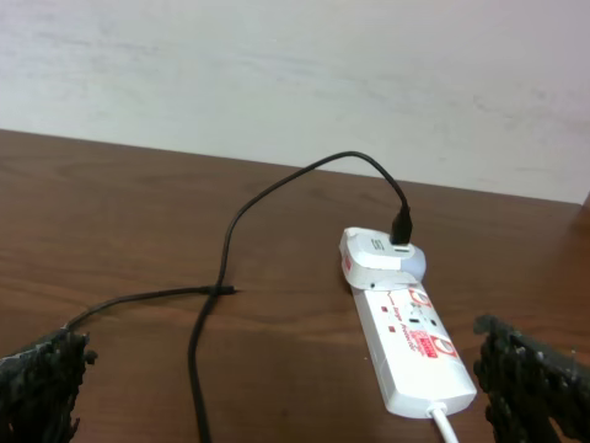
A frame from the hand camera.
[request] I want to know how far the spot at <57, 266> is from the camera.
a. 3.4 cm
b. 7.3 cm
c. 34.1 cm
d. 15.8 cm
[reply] c
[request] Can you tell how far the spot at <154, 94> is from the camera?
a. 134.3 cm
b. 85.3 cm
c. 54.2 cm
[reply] c
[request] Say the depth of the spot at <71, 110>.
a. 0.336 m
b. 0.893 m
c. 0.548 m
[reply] c
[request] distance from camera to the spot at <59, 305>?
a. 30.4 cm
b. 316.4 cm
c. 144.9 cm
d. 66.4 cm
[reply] a
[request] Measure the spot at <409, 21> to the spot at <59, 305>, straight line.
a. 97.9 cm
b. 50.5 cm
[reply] b
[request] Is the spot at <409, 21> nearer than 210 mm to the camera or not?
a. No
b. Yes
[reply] a
